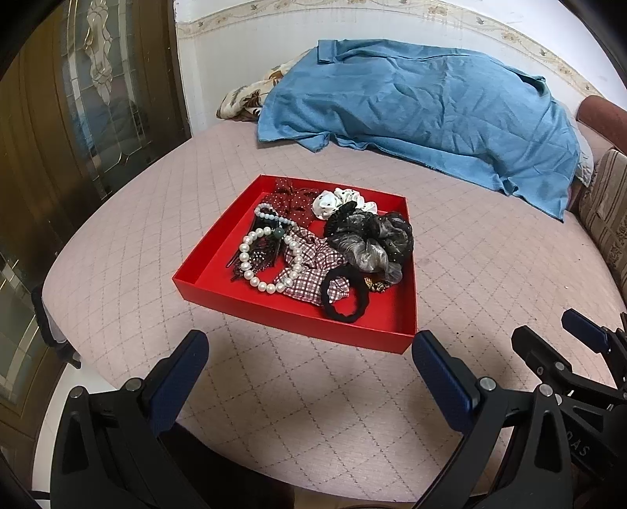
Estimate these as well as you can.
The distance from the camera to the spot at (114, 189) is 0.694 metres.
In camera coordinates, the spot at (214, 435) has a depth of 0.152 metres.
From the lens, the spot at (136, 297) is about 0.237 metres away.
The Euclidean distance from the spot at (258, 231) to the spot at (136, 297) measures 0.177 metres.
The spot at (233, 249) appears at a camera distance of 0.289 metres.
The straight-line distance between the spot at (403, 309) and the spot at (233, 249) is 0.208 metres.
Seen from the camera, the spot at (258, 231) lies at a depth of 0.245 metres.
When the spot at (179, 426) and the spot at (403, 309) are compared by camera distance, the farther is the spot at (403, 309).
